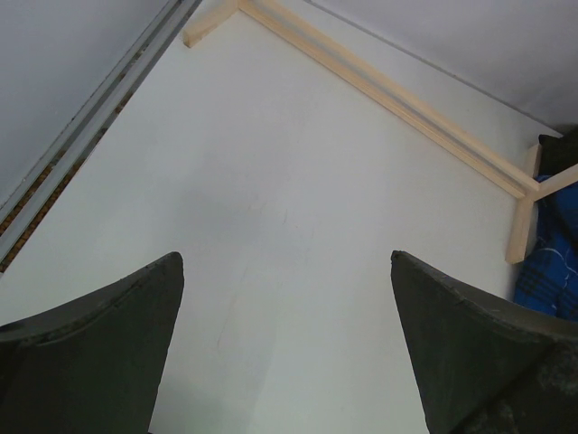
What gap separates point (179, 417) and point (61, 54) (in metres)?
0.42

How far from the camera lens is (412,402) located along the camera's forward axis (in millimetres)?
412

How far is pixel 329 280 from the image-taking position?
0.44 metres

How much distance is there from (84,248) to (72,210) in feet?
0.15

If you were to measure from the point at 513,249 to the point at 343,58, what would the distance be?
16.00 inches

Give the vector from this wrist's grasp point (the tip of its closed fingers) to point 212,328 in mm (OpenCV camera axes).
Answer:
(-83, 101, 229)

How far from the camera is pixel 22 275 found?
34.6 cm

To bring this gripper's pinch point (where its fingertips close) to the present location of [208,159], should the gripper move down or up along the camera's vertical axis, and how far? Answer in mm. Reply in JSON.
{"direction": "up", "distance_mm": 94}

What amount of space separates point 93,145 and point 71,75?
9.0 cm

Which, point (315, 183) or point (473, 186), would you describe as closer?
point (315, 183)

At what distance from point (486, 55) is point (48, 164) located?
2.483 ft

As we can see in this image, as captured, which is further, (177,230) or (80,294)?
(177,230)

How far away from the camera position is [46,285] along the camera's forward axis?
34.9cm

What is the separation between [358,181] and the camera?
51.7 centimetres

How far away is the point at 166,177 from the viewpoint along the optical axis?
1.415ft

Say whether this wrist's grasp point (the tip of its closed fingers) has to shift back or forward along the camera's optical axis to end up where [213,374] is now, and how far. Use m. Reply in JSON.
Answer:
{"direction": "forward", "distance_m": 0.212}

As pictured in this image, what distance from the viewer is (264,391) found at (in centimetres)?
36.9

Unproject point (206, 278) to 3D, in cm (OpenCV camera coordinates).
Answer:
(-9.7, 6.8, 39.8)

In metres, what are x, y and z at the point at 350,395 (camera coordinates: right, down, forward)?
(0.067, 0.200, 0.394)

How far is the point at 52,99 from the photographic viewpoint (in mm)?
416

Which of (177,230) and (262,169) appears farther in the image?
(262,169)

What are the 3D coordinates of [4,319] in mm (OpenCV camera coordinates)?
(-272, 96, 328)

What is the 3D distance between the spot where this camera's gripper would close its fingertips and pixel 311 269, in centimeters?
29.5

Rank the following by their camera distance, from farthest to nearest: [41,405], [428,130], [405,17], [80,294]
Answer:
[405,17] → [428,130] → [80,294] → [41,405]

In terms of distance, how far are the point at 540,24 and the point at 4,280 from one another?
0.86m

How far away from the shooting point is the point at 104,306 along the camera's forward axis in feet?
0.29

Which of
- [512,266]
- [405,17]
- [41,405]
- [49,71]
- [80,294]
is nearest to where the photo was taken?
[41,405]
